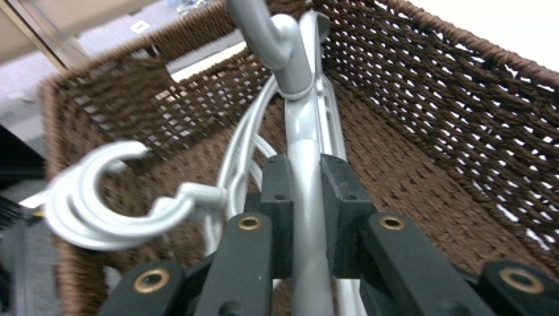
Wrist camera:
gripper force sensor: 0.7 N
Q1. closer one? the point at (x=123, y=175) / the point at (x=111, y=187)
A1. The point at (x=111, y=187)

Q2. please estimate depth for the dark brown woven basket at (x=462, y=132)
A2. 8.5 inches

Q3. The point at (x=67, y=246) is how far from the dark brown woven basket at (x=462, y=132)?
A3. 10.2 inches

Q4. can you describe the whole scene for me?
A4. the camera is looking down into a brown woven basket with several white hangers in it. black gripper fingers with brass-coloured fittings reach in from the bottom and are closed around a white hanger. past the basket on the left there's a blurry greyish floor.

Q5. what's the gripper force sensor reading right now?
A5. it's reading 0.7 N

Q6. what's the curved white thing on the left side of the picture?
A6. it looks like part of some white plastic hangers.

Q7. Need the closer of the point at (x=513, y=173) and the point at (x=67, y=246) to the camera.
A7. The point at (x=67, y=246)

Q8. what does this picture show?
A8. a black gripper holding a white hanger over a brown woven basket with more white hangers inside.

